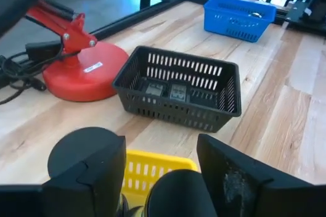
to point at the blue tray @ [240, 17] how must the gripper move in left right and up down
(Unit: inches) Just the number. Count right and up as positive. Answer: [+7.9, +3.7]
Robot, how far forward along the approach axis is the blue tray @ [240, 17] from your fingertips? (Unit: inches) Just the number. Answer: 15.3
